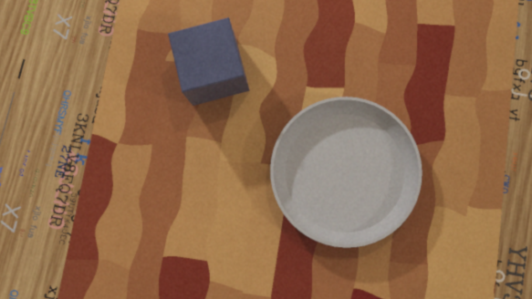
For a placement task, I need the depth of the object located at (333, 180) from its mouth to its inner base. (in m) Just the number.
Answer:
0.015
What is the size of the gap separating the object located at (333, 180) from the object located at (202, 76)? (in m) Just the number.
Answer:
0.044
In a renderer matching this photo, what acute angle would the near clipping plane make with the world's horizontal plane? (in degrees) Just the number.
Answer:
9
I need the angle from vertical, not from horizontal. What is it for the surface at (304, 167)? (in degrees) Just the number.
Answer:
90
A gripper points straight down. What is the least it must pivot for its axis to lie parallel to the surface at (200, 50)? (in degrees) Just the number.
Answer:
90
